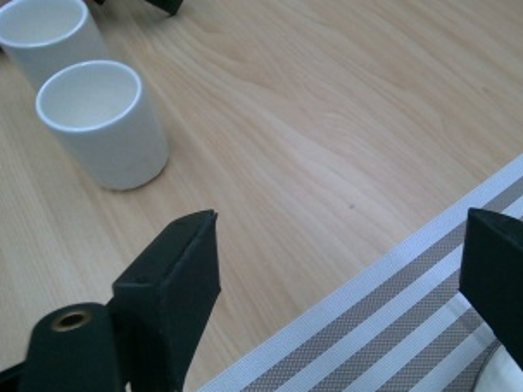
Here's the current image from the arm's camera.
the white cup at 94,107_width:
0.059 meters
viewer distance to the white cup at 94,107:
0.257 meters
